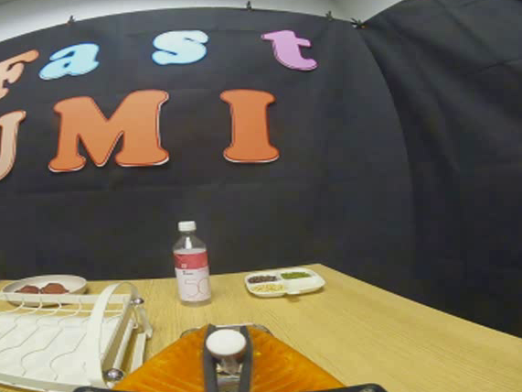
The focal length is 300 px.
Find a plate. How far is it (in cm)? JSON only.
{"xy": [303, 285], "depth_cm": 56.8}
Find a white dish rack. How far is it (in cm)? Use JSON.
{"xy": [42, 343], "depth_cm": 34.5}
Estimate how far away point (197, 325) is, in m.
0.438
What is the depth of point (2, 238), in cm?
73.8
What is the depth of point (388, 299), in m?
0.466
